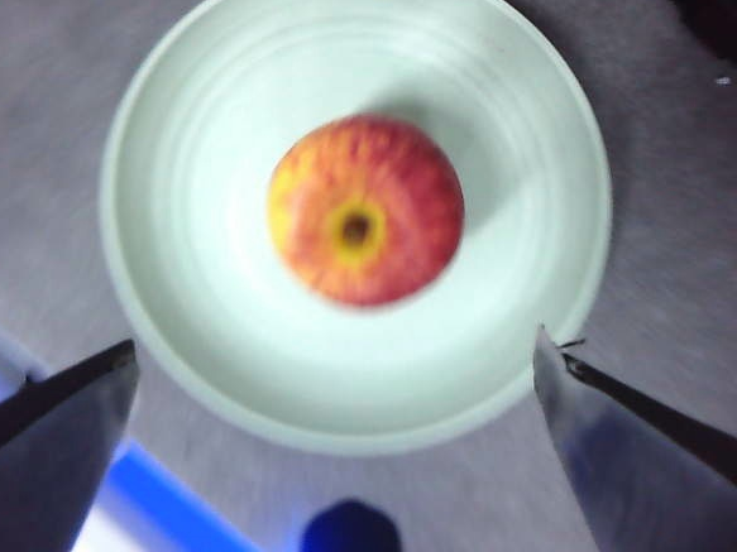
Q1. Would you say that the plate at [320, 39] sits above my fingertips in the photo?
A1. Yes

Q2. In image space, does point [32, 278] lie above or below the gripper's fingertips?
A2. Above

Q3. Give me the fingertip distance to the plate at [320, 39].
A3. About 0.148 m

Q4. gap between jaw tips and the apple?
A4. About 0.064 m

